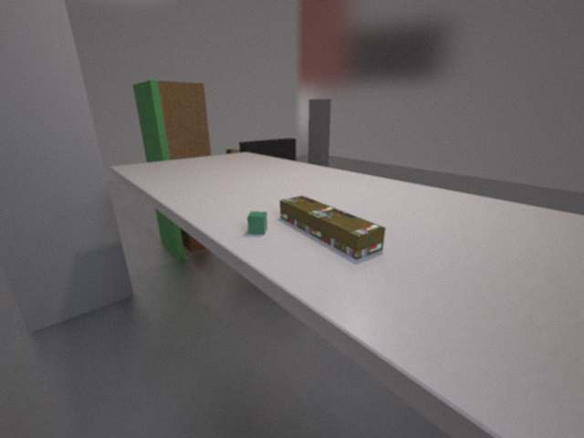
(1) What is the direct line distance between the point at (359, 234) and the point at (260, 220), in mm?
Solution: Approximately 163 mm
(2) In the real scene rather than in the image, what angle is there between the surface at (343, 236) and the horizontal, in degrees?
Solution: Approximately 90 deg
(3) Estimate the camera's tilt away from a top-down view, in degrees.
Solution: Approximately 69 deg
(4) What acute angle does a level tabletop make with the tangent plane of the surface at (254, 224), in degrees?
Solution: Approximately 90 deg
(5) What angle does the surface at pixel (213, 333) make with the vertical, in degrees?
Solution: Approximately 90 deg
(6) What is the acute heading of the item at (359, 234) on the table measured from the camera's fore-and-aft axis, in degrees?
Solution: Approximately 34 deg
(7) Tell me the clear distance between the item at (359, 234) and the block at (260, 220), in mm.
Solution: Approximately 47 mm
